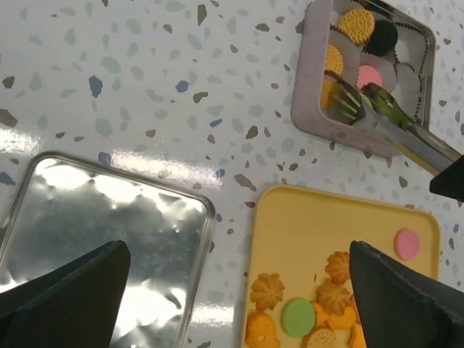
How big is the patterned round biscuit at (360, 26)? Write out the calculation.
Actual size ~ 4.4 cm
Opposite edges: (346, 13), (371, 35)
Size in the image = sqrt((371 - 346)**2 + (35 - 13)**2) = 33 px
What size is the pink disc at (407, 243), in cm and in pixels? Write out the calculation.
Actual size ~ 4.4 cm
Opposite edges: (407, 228), (407, 260)
Size in the image = 260 - 228 = 32 px
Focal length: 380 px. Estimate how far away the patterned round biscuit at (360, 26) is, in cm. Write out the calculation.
Distance = focal length * actual size / size in the image = 380 * 4.4 / 33 = 50.7 cm
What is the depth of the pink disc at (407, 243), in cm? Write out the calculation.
Distance = focal length * actual size / size in the image = 380 * 4.4 / 32 = 52.3 cm
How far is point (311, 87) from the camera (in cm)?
44.8
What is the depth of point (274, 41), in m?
0.475
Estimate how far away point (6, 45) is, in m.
0.346
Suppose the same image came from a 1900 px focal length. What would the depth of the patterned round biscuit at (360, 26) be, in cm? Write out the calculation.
Distance = focal length * actual size / size in the image = 1900 * 4.4 / 33 = 253.3 cm
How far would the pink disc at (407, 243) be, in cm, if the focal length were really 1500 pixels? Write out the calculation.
Distance = focal length * actual size / size in the image = 1500 * 4.4 / 32 = 206.3 cm
